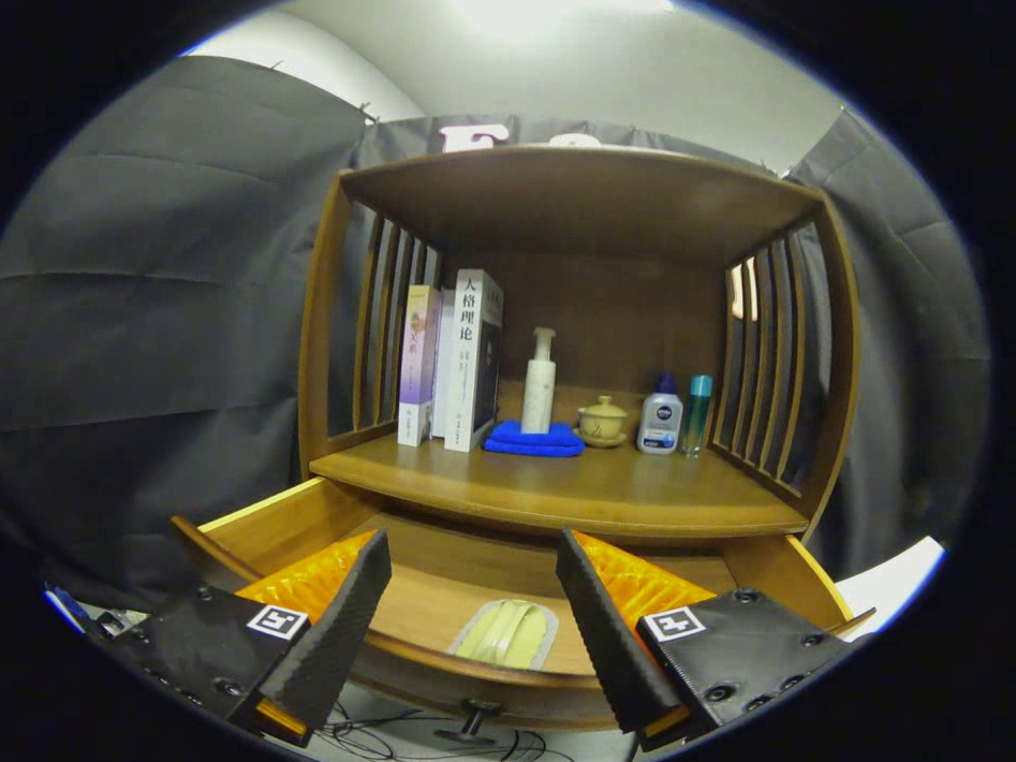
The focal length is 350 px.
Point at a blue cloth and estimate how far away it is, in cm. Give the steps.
Position in the image: (558, 443)
Endpoints: (490, 435), (583, 441)
Span in the image = sqrt((583 - 490)^2 + (441 - 435)^2) = 93 px
Actual span: about 12.5 cm
Distance from the camera = focal length * actual span / span in the image = 350 * 12.5 / 93 = 47.0 cm
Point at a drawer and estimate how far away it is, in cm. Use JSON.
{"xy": [468, 563], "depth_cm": 34.6}
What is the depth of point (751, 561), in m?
0.24
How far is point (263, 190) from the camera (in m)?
0.67
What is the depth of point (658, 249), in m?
0.47
